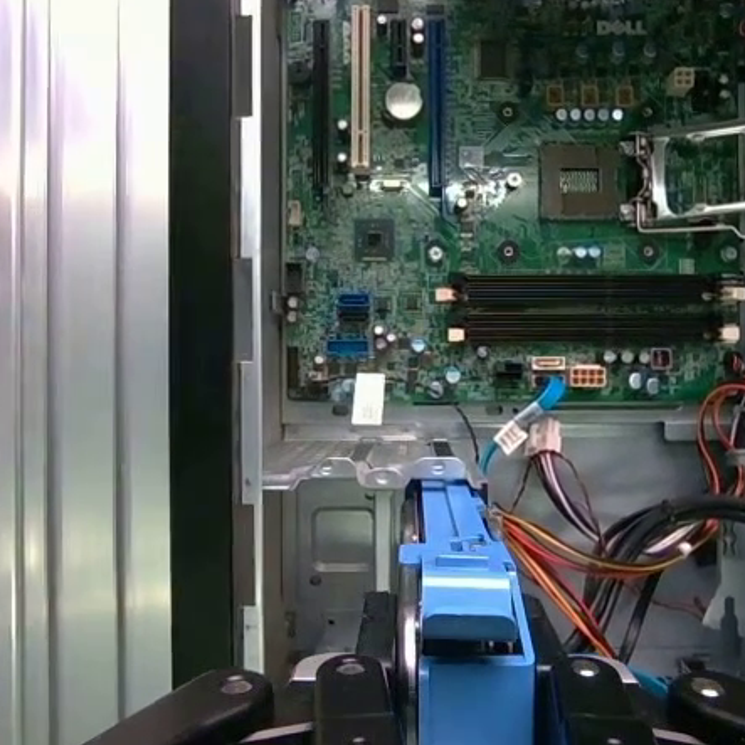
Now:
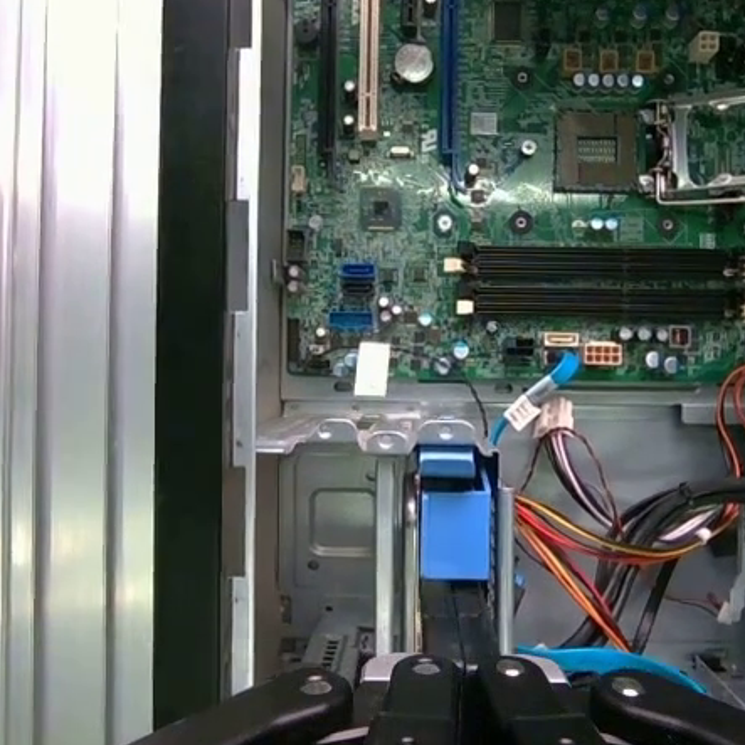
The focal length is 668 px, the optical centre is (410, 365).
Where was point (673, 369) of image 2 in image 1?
[655, 389]
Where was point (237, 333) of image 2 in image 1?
[244, 380]
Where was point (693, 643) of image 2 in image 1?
[680, 648]
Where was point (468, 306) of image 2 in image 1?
[459, 334]
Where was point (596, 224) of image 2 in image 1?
[580, 252]
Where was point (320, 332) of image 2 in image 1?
[318, 359]
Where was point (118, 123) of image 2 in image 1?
[120, 159]
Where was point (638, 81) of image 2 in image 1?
[618, 114]
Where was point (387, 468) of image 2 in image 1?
[385, 495]
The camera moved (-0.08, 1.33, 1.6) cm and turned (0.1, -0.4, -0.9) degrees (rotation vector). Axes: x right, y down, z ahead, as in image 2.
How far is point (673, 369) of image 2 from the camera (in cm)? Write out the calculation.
In image 1: (655, 389)
Lens distortion: small
Corrected for the turn = (655, 389) rotated by (-0.1, 0.4, 0.9) degrees = (660, 394)
Disparity in y = 394 - 369 = 25 px
Pixels from centre = 394 - 365 = 29 px
Depth = (focal length * move down - pixels from centre * move ahead) / disparity = (668 * 1.33 - 29 * 1.6) / 25 = (888.44 - 46.4) / 25 = 842.04 / 25 = 33.7 cm
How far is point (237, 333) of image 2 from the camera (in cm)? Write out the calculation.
In image 1: (244, 380)
Lens distortion: small
Corrected for the turn = (244, 380) rotated by (-0.1, 0.4, 0.9) degrees = (249, 379)
Disparity in y = 379 - 333 = 46 px
Pixels from centre = 379 - 365 = 14 px
Depth = (focal length * move down - pixels from centre * move ahead) / disparity = (668 * 1.33 - 14 * 1.6) / 46 = (888.44 - 22.4) / 46 = 866.04 / 46 = 18.8 cm
